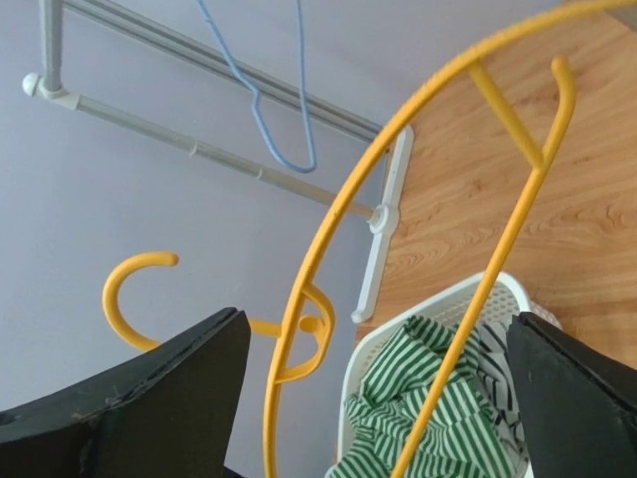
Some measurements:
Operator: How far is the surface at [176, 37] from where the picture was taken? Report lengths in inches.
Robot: 39in
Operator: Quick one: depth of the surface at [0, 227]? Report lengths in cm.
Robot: 84cm
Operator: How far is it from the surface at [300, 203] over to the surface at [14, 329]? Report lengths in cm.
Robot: 51cm
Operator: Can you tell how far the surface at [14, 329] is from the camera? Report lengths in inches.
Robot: 32in
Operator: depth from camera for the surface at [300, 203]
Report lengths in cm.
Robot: 105cm
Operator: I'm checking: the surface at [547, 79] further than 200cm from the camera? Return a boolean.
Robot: false
